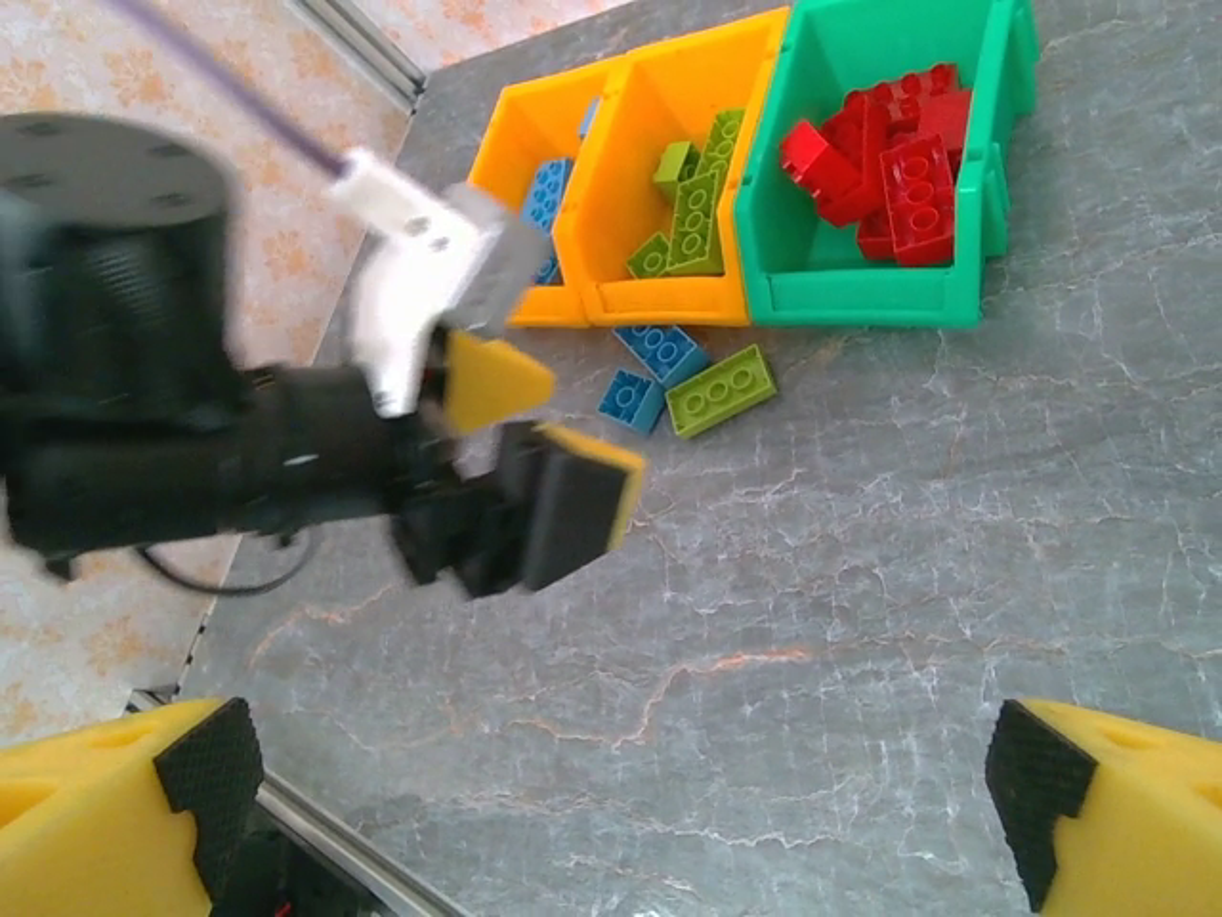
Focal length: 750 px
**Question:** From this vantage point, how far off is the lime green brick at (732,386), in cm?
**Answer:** Looks like 44.1 centimetres.

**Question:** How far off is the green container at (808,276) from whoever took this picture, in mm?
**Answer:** It's 391 millimetres away.

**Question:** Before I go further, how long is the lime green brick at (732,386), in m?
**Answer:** Maybe 0.064 metres.

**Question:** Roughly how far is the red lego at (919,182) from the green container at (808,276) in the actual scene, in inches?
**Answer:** Looks like 2.8 inches.

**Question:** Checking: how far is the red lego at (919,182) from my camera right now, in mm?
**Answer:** 378 millimetres.

